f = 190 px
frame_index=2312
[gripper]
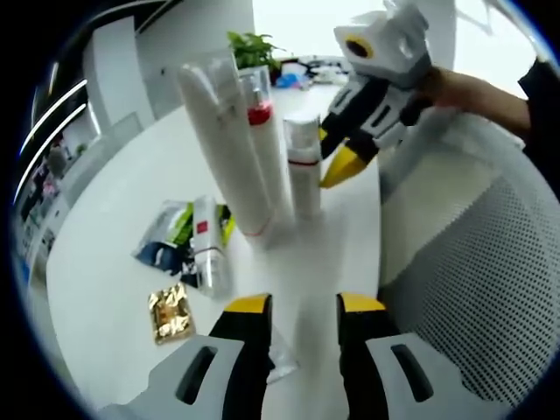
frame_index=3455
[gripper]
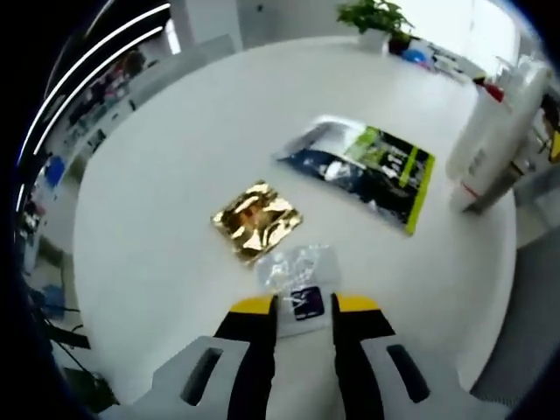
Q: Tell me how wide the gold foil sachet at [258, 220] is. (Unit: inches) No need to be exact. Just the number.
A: 2
